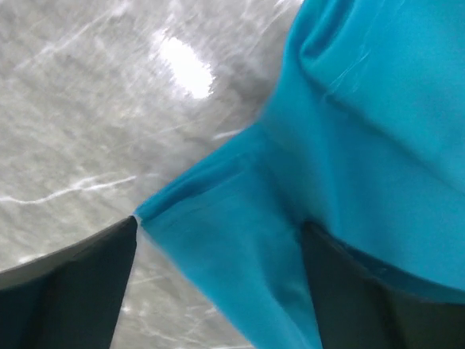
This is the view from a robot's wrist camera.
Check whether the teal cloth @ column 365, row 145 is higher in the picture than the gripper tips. yes
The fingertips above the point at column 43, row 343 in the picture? yes
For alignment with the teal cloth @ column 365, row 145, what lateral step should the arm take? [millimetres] right by 61
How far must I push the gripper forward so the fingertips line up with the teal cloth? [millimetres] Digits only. 16
